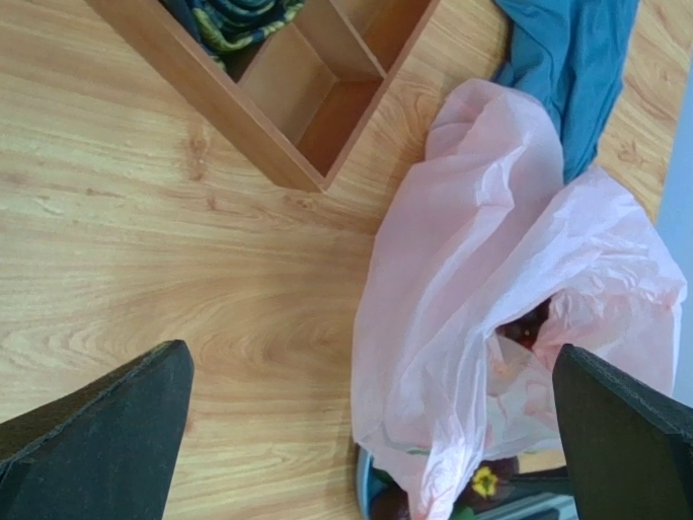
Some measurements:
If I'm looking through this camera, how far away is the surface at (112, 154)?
0.361 m or so.
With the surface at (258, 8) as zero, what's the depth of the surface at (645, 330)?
0.175 m farther.
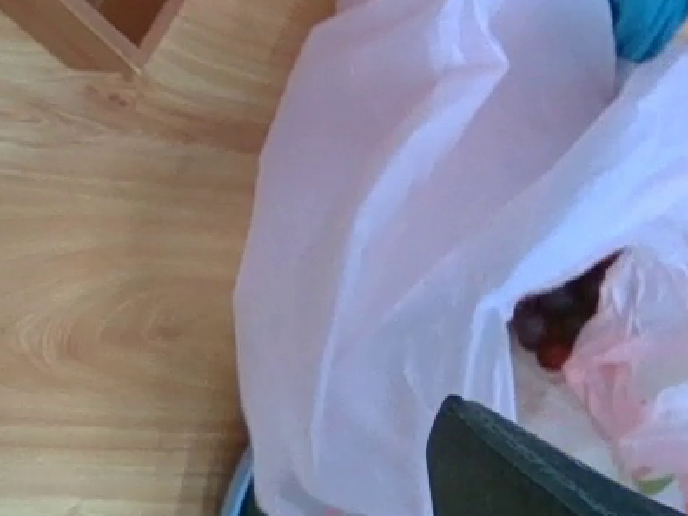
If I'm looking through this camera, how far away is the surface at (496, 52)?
0.477 m or so.
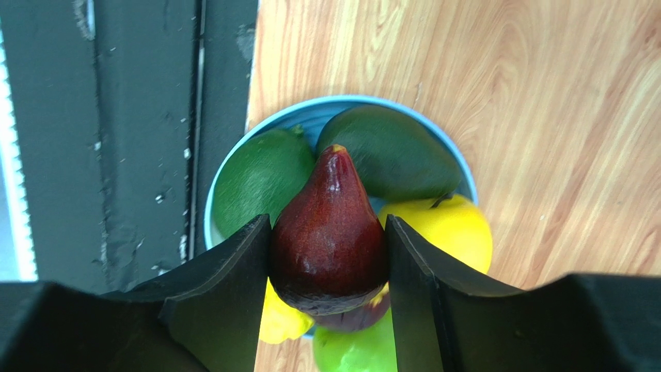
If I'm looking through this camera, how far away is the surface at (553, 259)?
0.294 m or so.
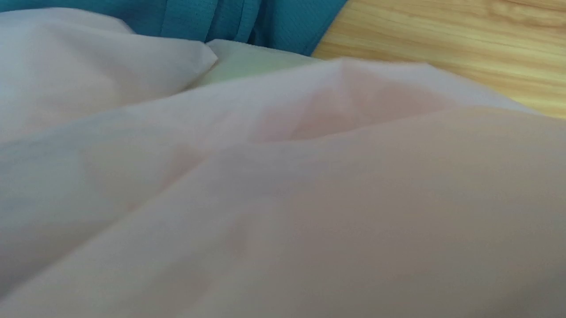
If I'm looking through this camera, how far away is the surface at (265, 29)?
0.167 m or so.
